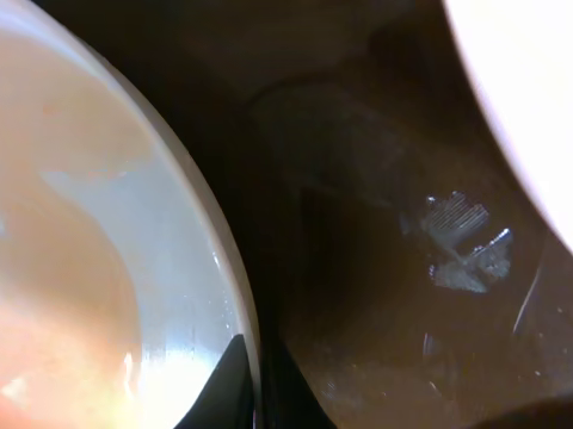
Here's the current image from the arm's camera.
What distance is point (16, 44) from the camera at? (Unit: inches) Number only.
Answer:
3.7
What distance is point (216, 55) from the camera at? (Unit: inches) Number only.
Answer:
3.3
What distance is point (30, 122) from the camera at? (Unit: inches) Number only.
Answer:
3.9
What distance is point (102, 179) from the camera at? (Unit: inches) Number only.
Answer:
3.9
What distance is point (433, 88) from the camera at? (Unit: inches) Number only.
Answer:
2.9
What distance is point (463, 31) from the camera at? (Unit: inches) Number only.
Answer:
2.8
